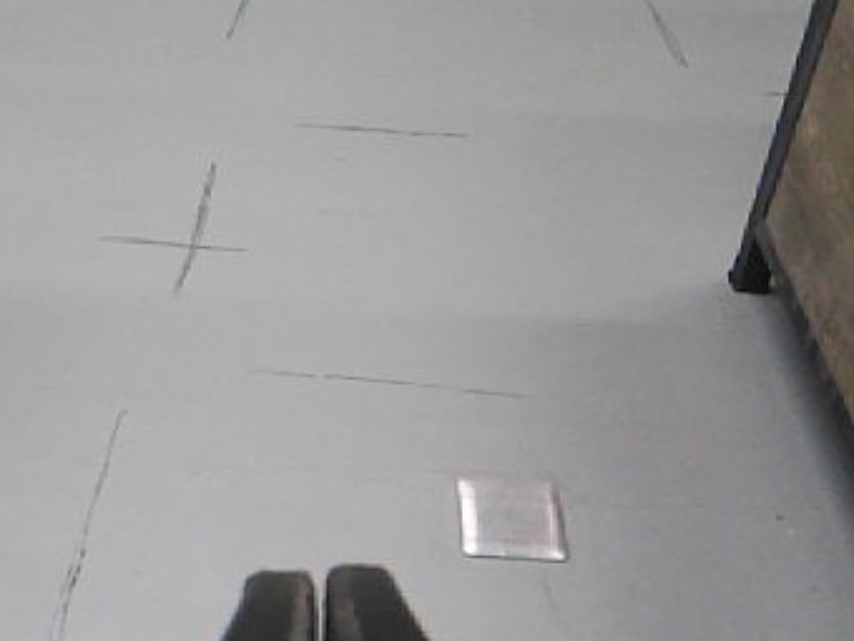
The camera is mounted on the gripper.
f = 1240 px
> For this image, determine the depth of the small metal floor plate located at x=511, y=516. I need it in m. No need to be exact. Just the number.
1.4
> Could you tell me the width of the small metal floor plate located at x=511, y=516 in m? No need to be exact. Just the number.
0.1
